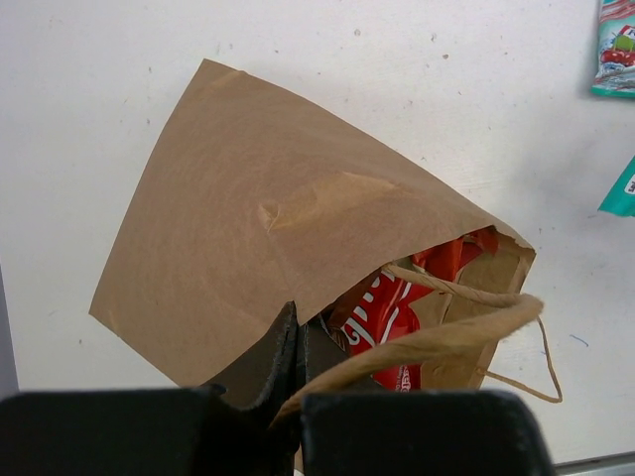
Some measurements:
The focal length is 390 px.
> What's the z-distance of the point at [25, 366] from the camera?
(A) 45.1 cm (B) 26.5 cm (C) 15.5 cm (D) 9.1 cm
(A)
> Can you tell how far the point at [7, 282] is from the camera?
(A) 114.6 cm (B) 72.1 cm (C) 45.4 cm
(C)
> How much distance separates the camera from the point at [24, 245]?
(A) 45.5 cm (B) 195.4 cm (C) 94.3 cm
(A)
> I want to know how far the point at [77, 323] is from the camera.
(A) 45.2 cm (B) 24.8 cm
(A)
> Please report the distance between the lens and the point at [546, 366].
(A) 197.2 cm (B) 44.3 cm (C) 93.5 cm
(B)
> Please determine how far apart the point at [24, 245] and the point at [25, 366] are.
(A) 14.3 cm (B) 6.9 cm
(A)
